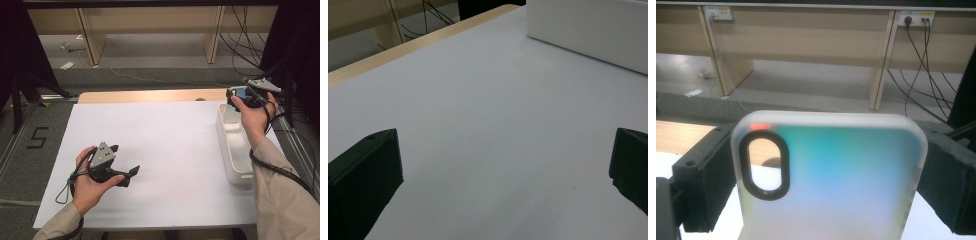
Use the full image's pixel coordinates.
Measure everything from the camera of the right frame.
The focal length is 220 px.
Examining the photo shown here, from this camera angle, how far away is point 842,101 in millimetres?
1753

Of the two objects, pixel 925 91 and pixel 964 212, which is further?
pixel 925 91

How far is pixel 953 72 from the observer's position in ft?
4.628

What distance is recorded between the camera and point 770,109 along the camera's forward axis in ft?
5.336

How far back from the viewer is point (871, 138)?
0.076 metres

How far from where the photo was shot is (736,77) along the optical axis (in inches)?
72.51

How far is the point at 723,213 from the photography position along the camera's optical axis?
24.8cm

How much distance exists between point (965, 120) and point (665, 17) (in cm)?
194.0

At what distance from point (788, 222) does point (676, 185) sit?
0.046 metres

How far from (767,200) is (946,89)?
1.736 meters

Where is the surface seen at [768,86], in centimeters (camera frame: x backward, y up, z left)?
(-191.9, 29.9, 42.6)

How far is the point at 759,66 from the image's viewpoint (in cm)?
227.0

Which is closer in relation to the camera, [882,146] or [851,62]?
[882,146]

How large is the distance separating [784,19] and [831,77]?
0.853 metres

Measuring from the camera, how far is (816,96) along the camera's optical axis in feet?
5.921

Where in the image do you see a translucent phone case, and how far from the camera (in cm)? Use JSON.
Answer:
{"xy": [830, 180], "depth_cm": 8.2}

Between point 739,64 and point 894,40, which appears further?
point 739,64

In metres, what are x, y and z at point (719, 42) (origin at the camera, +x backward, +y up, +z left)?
(-1.492, 0.549, 0.683)
